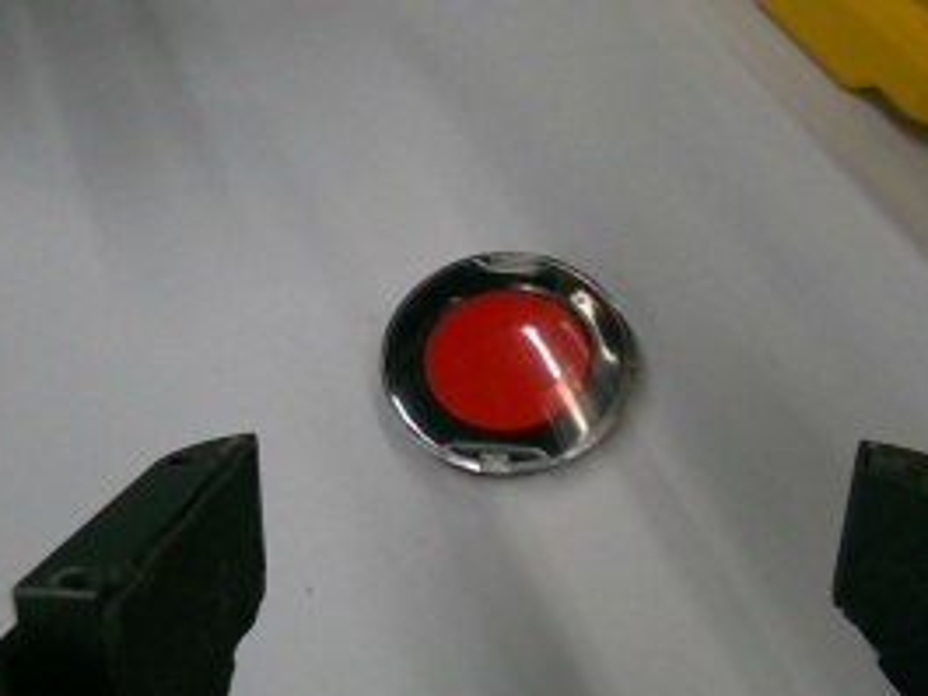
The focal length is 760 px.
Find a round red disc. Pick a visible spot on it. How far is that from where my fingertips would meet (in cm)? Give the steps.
Where the fingertips would meet: pixel (535, 463), depth ≈ 11.2 cm
Round red disc: pixel (509, 341), depth ≈ 19.4 cm
Forward = object depth - fingertip depth = 19.4 - 11.2 = 8.2 cm
Right of the fingertips ≈ 0.0 cm
Down from the fingertips ≈ -2.6 cm
Total distance = √(forward² + right² + down²) = √(8.2² + 0.0² + (-2.6)²) = 8.6 cm
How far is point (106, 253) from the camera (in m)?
0.23
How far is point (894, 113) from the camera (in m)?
0.23
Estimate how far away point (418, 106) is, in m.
0.24
